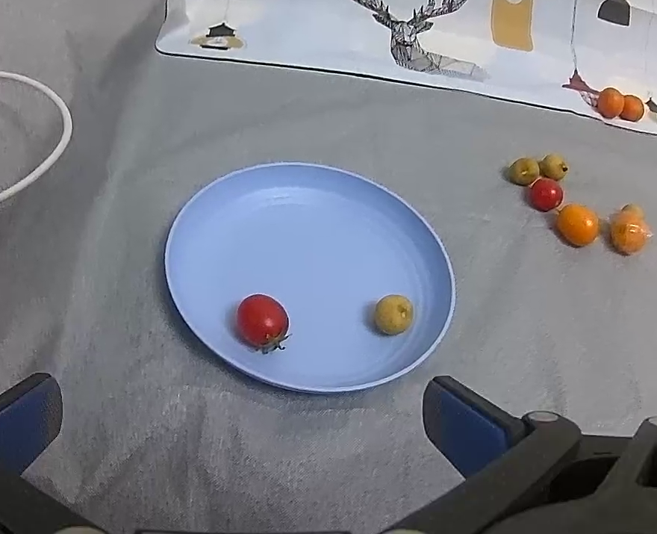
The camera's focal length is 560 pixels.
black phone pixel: No black phone visible.
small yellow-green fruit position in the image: <393, 313>
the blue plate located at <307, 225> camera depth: 41 cm.
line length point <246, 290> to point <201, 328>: 5 cm.
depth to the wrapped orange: 46 cm.
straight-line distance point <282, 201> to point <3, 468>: 36 cm.
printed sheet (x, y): <487, 1>
